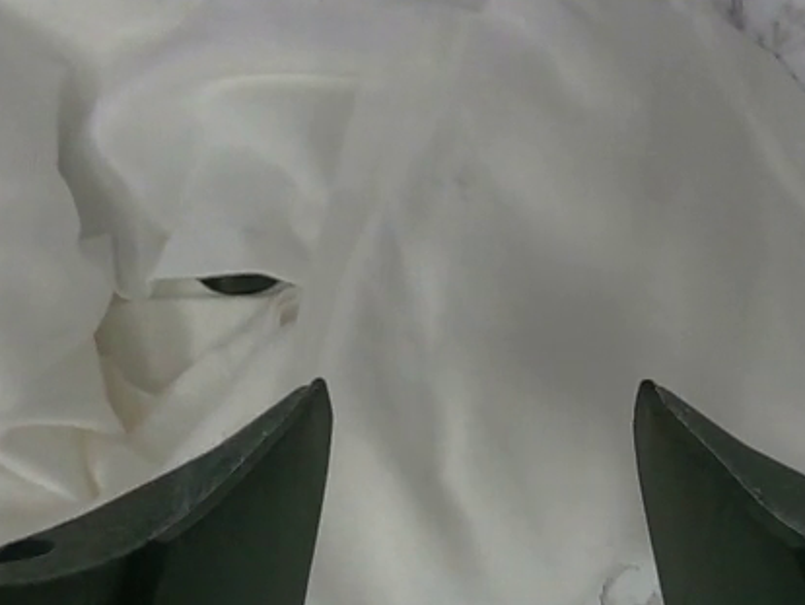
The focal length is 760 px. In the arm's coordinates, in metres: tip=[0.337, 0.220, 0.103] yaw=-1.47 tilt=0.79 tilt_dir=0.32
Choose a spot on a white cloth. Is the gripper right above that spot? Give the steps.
White cloth: at (557, 195)
Where the gripper would land: (517, 366)
Error right in the image: about 0.008 m
Error up in the image: about 0.042 m
Image right, in the arm's axes = (cos(yaw), sin(yaw)) = (cos(-1.47), sin(-1.47)) = (0.101, -0.995)
Image up, in the arm's axes = (-sin(yaw), cos(yaw)) = (0.995, 0.101)
Move = error right * image right + error up * image up = 0.008 * (0.101, -0.995) + 0.042 * (0.995, 0.101) = (0.043, -0.004) m
Target = tip + move = (0.337, 0.220) + (0.043, -0.004) = (0.380, 0.216) m
Length of the move = sqrt(0.043^2 + (-0.004)^2) = 0.043 m
Lined up (within 0.02 m)? 0.043 >= 0.02, so no
